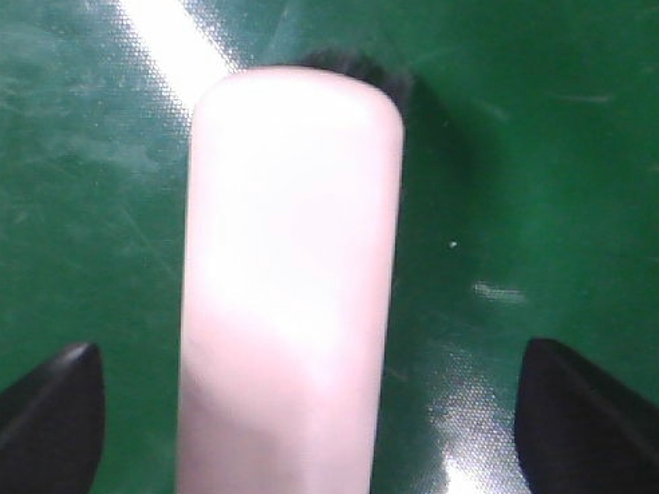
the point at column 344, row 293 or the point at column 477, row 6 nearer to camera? point at column 344, row 293
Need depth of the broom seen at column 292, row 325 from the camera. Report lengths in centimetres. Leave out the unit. 11.8
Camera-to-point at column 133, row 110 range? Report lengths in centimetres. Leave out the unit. 17.2
